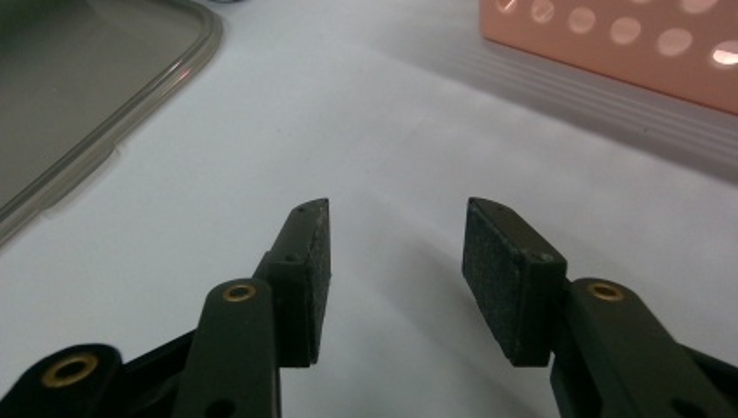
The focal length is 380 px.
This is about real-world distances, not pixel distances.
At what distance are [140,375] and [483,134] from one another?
0.133 metres

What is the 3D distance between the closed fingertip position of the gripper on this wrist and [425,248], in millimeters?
22

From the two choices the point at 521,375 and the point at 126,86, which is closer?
the point at 521,375

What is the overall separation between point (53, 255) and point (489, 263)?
17.9cm

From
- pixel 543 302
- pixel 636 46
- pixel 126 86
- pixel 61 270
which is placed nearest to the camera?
pixel 543 302

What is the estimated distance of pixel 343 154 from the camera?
0.518ft

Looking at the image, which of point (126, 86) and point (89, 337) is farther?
point (126, 86)

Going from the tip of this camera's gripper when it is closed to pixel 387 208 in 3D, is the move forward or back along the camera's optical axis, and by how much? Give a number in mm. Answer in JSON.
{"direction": "forward", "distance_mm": 28}

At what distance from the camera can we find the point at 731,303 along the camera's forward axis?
104 mm

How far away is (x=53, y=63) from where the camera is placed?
0.773ft

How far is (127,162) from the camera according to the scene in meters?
0.181

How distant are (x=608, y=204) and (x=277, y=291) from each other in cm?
11.2

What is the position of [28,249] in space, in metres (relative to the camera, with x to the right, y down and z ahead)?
(-0.149, 0.018, 0.165)

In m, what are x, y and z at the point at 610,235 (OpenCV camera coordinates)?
(0.077, 0.009, 0.119)

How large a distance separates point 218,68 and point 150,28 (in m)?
0.072

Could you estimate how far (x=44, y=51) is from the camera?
0.245m

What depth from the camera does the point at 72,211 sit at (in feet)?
0.562

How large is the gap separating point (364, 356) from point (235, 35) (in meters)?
0.193

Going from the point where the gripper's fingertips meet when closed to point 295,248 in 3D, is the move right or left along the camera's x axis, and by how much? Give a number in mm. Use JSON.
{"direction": "left", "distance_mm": 24}

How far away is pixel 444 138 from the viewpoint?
15.2cm

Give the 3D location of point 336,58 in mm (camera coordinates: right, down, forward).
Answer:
(-16, -76, 190)

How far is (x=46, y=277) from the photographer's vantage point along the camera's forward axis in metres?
0.156

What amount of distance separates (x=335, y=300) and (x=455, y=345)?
0.041m

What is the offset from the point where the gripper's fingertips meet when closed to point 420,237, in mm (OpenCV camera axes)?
(9, 4, 20)

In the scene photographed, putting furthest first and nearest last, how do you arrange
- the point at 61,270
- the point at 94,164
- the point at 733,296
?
the point at 94,164 > the point at 61,270 > the point at 733,296

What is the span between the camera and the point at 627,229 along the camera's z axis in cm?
11.9

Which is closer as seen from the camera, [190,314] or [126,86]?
[190,314]
